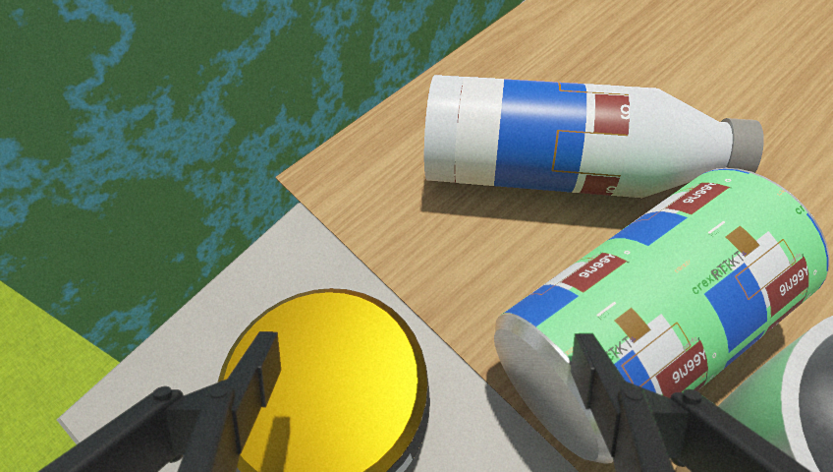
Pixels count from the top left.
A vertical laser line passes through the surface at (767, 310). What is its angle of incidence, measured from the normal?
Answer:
57°
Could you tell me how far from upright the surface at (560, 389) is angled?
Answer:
0°
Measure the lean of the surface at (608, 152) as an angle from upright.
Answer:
37°
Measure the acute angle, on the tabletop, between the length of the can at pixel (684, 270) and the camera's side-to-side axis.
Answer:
35°
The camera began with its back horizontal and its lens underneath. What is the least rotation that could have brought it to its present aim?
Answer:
32°
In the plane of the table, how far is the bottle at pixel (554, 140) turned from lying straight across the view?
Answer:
8°
